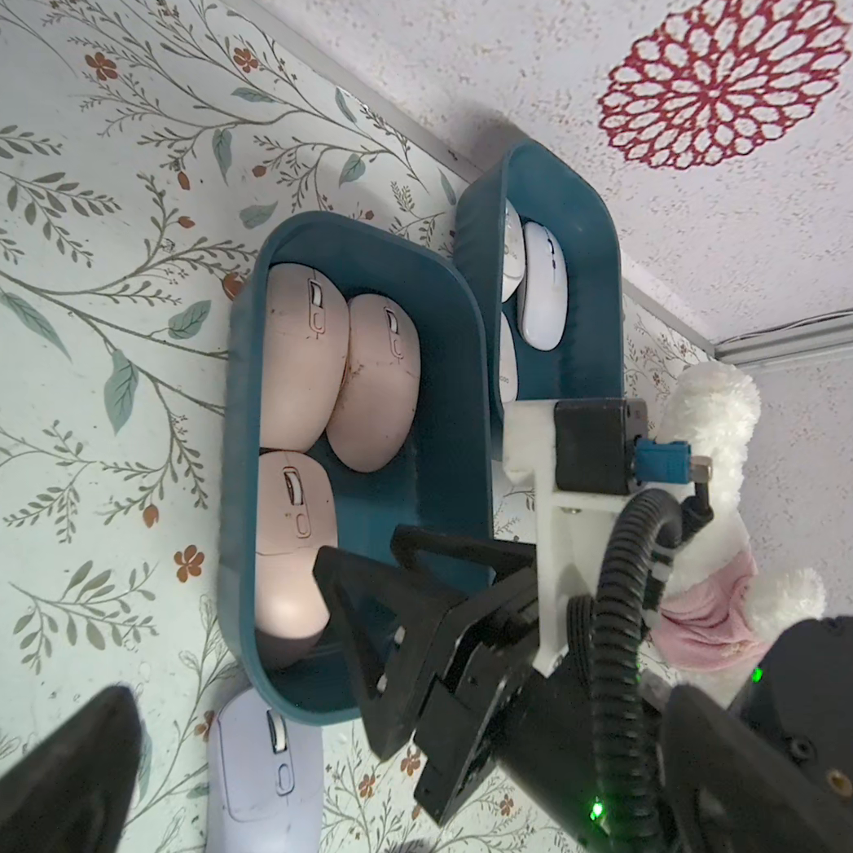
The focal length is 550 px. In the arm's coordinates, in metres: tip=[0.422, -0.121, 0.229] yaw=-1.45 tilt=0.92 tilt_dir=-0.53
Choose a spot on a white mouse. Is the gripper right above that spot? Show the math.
White mouse: at (541, 294)
Going straight down, the gripper lands at: (120, 598)
Gap right in the image: about 0.315 m
Gap up in the image: about 0.226 m
Image right, in the arm's axes = (cos(yaw), sin(yaw)) = (cos(-1.45), sin(-1.45)) = (0.121, -0.993)
Image up, in the arm's axes = (-sin(yaw), cos(yaw)) = (0.993, 0.121)
Move = gap right * image right + gap up * image up = 0.315 * (0.121, -0.993) + 0.226 * (0.993, 0.121) = (0.263, -0.285) m
Target = tip + move = (0.422, -0.121) + (0.263, -0.285) = (0.685, -0.406) m
Distance to move = sqrt(0.263^2 + (-0.285)^2) = 0.388 m
Lined up (within 0.02 m)? 0.388 >= 0.02, so no
